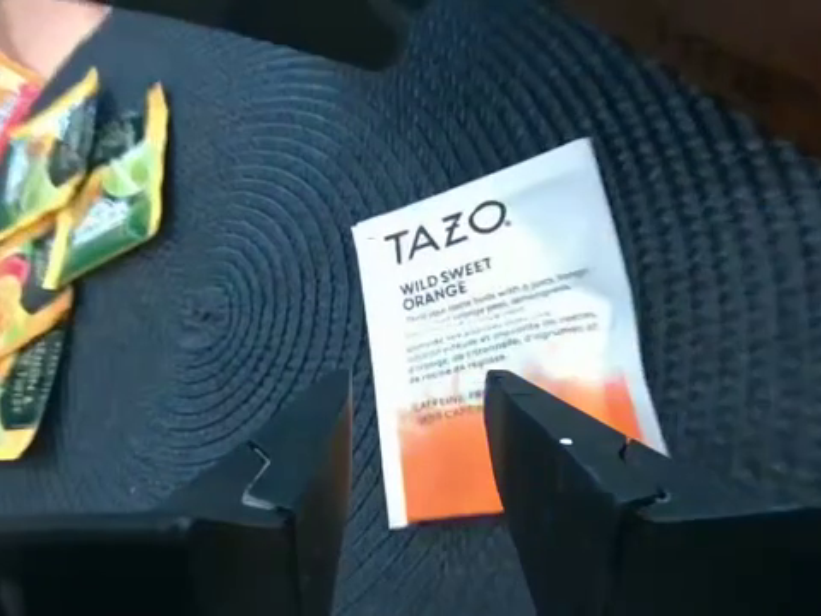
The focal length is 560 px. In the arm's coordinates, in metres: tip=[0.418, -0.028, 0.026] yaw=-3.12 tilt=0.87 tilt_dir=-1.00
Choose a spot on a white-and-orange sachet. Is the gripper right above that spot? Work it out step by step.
White-and-orange sachet: at (505, 349)
Spot straight below the gripper: (481, 421)
Error right in the picture ≈ 0.007 m
Error up in the picture ≈ 0.017 m
Picture right, in the arm's axes = (cos(yaw), sin(yaw)) = (cos(-3.12), sin(-3.12)) = (-1.000, -0.022)
Picture up, in the arm's axes = (-sin(yaw), cos(yaw)) = (0.022, -1.000)
Move = error right · picture right + error up · picture up = 0.007 · (-1.000, -0.022) + 0.017 · (0.022, -1.000) = (-0.007, -0.017) m
New position = tip + move = (0.418, -0.028) + (-0.007, -0.017) = (0.411, -0.045) m
Distance to move = √((-0.007)² + (-0.017)²) = 0.018 m
Lined up (within 0.02 m)? 0.018 < 0.02, so yes
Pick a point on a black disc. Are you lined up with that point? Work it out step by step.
Black disc: at (226, 343)
Spot straight below the gripper: (481, 421)
Error right in the picture ≈ -0.082 m
Error up in the picture ≈ 0.031 m
Picture right, in the arm's axes = (cos(yaw), sin(yaw)) = (cos(-3.12), sin(-3.12)) = (-1.000, -0.022)
Picture up, in the arm's axes = (-sin(yaw), cos(yaw)) = (0.022, -1.000)
Move = error right · picture right + error up · picture up = -0.082 · (-1.000, -0.022) + 0.031 · (0.022, -1.000) = (0.083, -0.029) m
New position = tip + move = (0.418, -0.028) + (0.083, -0.029) = (0.501, -0.057) m
Distance to move = √(0.083² + (-0.029)²) = 0.088 m
Lined up (within 0.02 m)? 0.088 ≥ 0.02, so no
